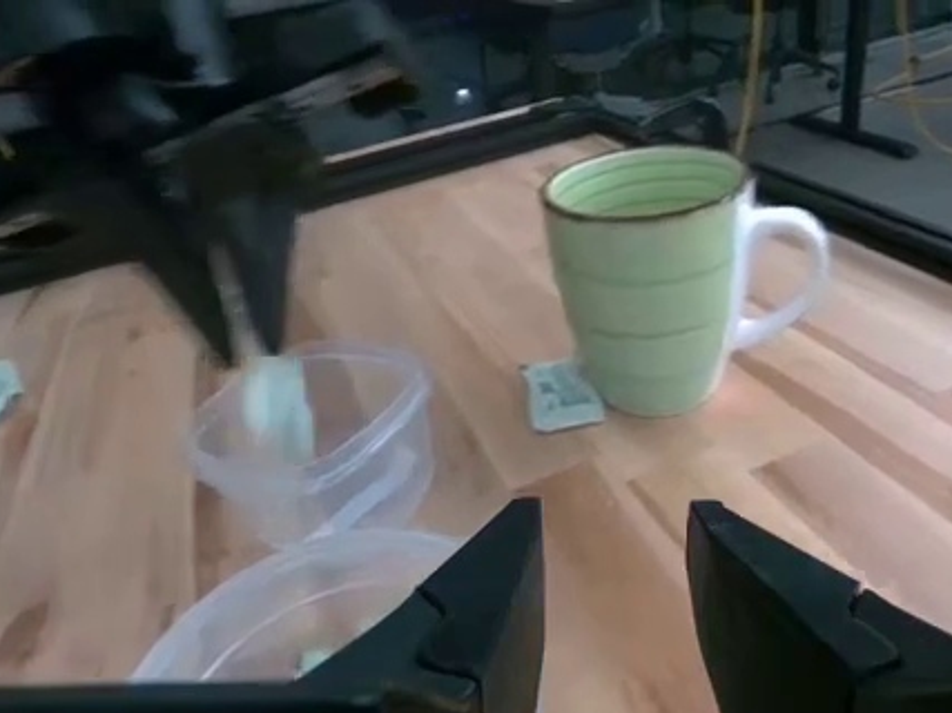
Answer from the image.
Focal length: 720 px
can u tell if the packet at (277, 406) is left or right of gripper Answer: Left
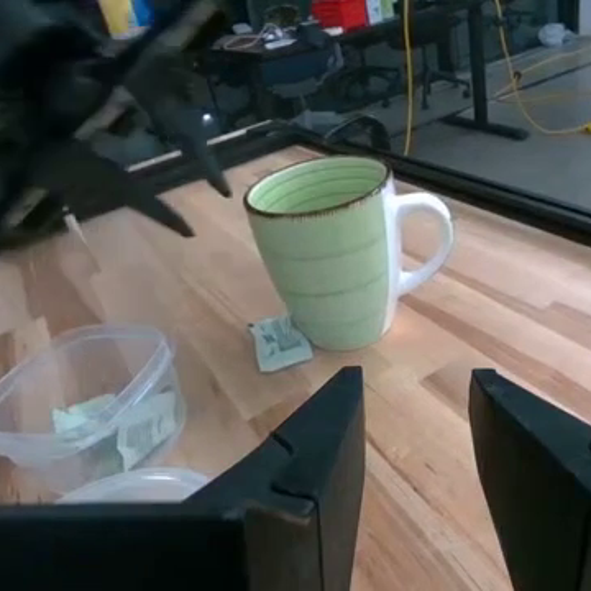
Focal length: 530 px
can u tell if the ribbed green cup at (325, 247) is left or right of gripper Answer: Left
